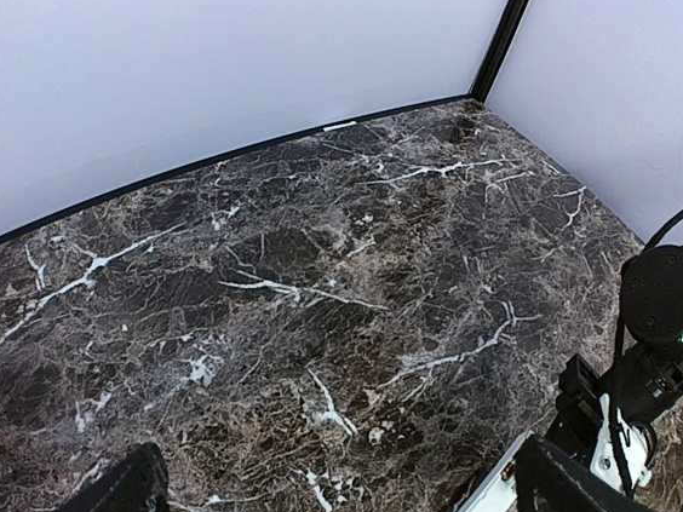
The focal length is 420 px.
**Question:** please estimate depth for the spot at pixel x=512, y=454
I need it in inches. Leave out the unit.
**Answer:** 12.5

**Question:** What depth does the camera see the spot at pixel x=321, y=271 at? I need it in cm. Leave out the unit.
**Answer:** 43.1

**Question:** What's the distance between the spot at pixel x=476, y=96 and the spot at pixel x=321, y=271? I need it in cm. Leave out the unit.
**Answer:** 64.3

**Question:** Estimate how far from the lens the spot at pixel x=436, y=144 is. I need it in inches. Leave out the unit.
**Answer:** 25.1

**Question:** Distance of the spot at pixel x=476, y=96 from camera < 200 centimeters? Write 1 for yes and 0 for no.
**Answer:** 1

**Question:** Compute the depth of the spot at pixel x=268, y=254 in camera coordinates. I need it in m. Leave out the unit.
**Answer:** 0.431

